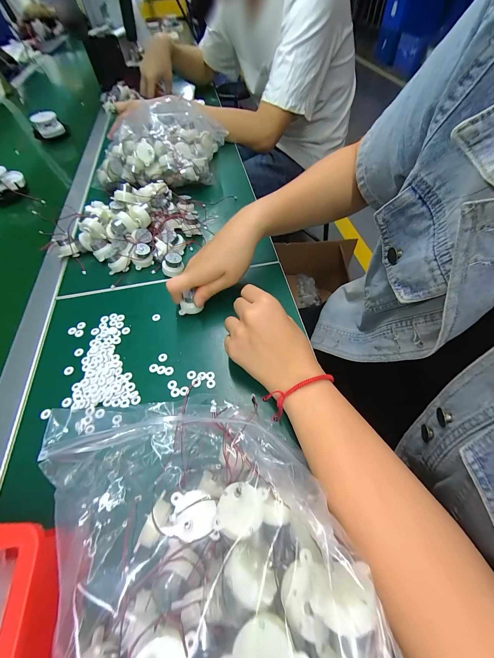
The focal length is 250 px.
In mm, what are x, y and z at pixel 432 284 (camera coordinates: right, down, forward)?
(159, -38, 216)

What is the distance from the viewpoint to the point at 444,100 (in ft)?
0.591

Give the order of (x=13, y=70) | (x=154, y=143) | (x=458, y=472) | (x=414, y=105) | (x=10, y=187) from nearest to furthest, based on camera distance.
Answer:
(x=458, y=472)
(x=414, y=105)
(x=154, y=143)
(x=10, y=187)
(x=13, y=70)

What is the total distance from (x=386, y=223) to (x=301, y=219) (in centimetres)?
13.4

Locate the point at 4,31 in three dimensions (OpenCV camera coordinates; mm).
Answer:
(-1545, -1895, 1602)

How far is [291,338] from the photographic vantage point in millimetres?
255

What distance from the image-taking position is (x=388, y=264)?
0.266 meters

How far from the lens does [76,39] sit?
1.481 meters

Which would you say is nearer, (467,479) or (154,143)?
(467,479)

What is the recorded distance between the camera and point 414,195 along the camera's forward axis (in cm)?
22.2

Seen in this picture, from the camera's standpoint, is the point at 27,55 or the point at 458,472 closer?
the point at 458,472

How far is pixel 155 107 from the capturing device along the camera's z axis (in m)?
0.475

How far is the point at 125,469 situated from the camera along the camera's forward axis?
0.767 ft

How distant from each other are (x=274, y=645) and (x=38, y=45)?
97.18 inches

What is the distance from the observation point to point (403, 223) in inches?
9.54

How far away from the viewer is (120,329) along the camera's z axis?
1.122 feet

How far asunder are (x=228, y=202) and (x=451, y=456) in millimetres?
504

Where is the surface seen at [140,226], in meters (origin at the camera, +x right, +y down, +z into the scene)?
(-0.169, -0.163, 0.399)

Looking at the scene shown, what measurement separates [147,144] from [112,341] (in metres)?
0.382

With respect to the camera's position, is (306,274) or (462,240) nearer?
(462,240)

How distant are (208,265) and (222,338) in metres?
0.094

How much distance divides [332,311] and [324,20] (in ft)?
2.059

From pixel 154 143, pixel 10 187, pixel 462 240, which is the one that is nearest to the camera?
pixel 462 240
